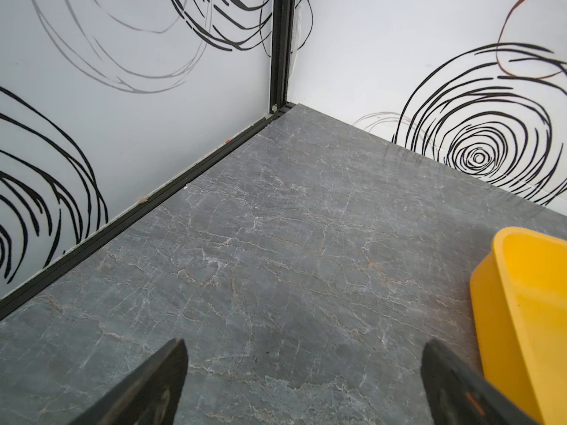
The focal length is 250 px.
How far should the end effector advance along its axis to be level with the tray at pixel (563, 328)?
Something like 12.4 centimetres.
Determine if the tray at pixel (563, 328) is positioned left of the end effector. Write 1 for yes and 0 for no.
0
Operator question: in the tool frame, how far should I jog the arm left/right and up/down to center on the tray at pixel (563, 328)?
You'd move 28.8 centimetres right and 14.6 centimetres down.
